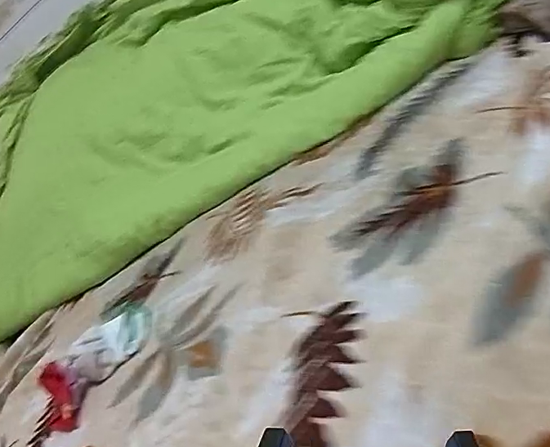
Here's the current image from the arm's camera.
[INFO] nearer to lens (the red wrapper @ (x=60, y=390) / pixel (x=433, y=268)): pixel (x=433, y=268)
[INFO] farther item, pixel (x=2, y=86) vs the pale wrapper @ (x=118, y=337): pixel (x=2, y=86)
[INFO] greater camera distance (pixel (x=29, y=2), pixel (x=31, y=306)): pixel (x=29, y=2)
[INFO] spatial distance the pale wrapper @ (x=118, y=337) to the red wrapper @ (x=60, y=390) (inches): 3
